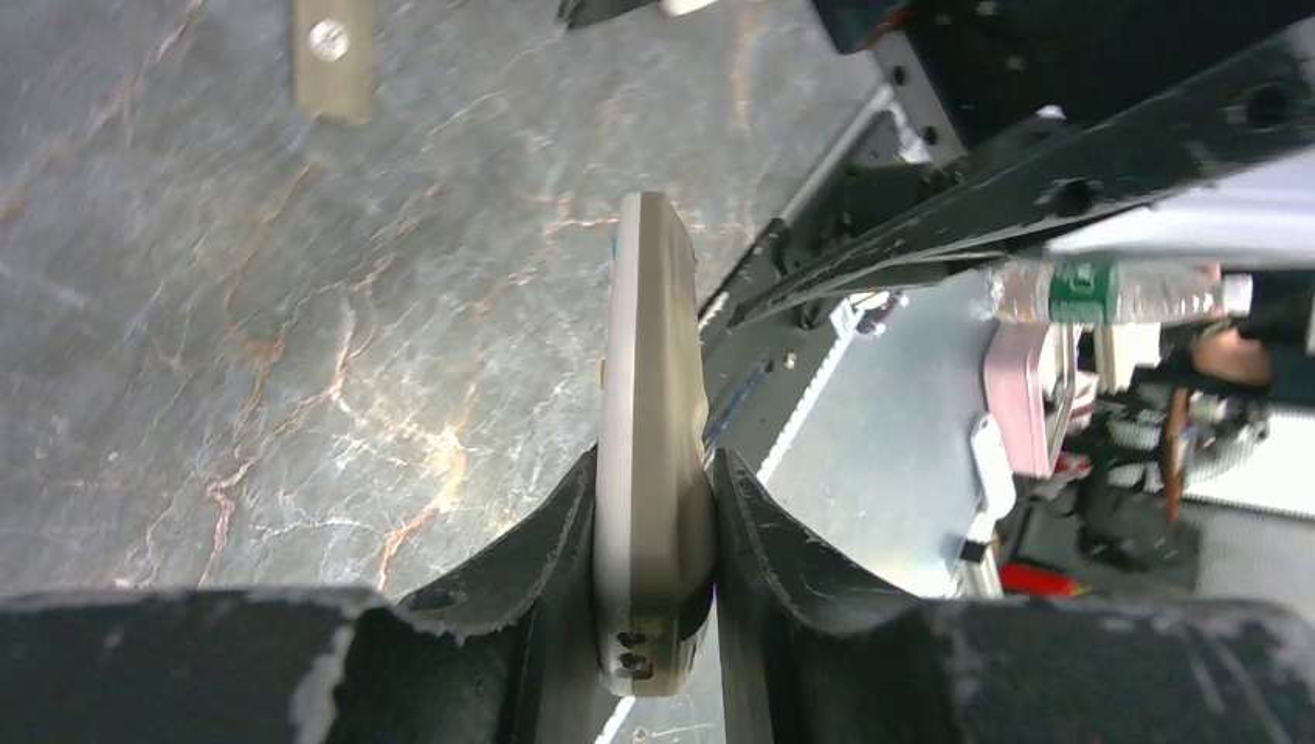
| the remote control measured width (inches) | 0.8 |
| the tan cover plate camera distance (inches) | 9.0 |
